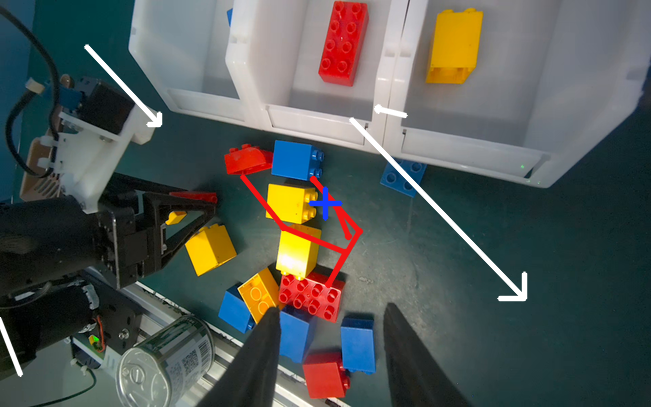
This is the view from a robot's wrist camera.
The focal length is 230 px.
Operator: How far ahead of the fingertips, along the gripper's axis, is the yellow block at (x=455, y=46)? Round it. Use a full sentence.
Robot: Depth-wise, along the approach, the yellow block at (x=455, y=46) lies in front of the fingers by 14cm.
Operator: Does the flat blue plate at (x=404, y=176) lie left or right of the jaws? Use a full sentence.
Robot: Aligning the TCP with the flat blue plate at (x=404, y=176) requires a shift to the right.
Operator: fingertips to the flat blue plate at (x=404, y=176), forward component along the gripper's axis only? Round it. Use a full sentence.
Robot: Counting only the direction the gripper points, the flat blue plate at (x=404, y=176) is ahead of the jaw tips by 12cm.
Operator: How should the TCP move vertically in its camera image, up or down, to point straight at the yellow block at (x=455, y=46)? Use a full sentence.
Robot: Going by the hand-eye camera, the hand must shift toward the yellow block at (x=455, y=46) up.
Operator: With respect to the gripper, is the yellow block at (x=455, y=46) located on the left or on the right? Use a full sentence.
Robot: To center on the yellow block at (x=455, y=46), the arm must translate right.
